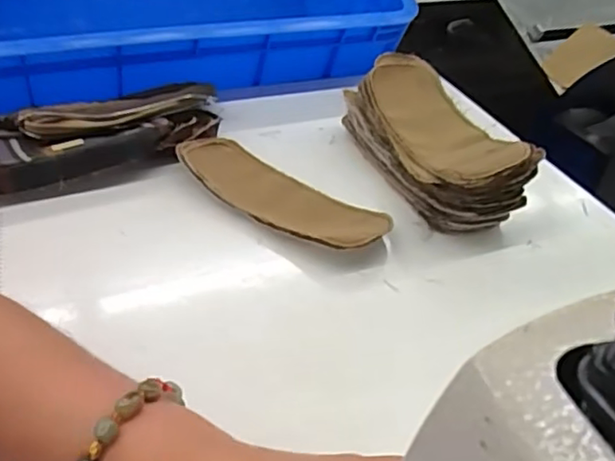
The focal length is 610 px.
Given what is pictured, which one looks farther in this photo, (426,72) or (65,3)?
(65,3)

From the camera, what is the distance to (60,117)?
1.716 ft

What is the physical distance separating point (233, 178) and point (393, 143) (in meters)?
0.142

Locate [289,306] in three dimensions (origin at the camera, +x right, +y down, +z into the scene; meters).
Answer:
(-0.014, 0.056, 0.452)

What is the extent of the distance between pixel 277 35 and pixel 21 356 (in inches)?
17.92

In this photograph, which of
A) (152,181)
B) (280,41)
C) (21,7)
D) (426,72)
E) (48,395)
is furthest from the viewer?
(21,7)

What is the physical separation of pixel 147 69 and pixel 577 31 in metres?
0.766

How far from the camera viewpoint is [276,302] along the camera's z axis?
0.455 metres

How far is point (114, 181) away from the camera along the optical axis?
510mm

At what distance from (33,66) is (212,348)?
0.329 metres

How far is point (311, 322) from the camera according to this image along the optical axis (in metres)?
0.448

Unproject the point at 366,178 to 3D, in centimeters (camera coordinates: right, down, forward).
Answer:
(5.6, -5.1, 58.9)

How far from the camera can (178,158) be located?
0.526 metres

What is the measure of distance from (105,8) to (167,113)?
0.364 m

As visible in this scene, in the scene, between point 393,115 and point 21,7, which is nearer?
point 393,115

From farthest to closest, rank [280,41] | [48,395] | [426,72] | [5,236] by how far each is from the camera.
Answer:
[280,41] → [426,72] → [5,236] → [48,395]

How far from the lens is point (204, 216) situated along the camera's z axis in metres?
0.488

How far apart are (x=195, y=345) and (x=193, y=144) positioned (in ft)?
0.594

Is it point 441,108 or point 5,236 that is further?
point 441,108

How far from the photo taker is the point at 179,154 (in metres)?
0.515

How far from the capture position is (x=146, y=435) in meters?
0.265

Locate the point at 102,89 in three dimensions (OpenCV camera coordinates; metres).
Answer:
(-0.214, -0.147, 0.621)

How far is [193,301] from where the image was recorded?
46.1 cm
